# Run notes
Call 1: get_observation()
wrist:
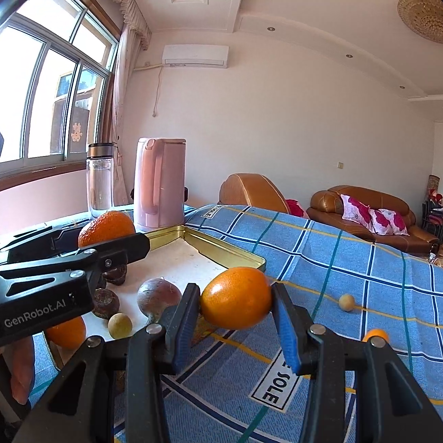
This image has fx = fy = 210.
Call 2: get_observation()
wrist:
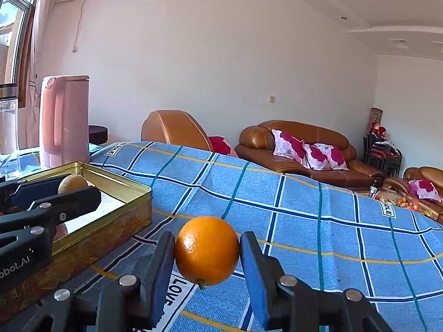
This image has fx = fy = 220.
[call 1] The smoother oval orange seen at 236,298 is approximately 3.8 centimetres in width.
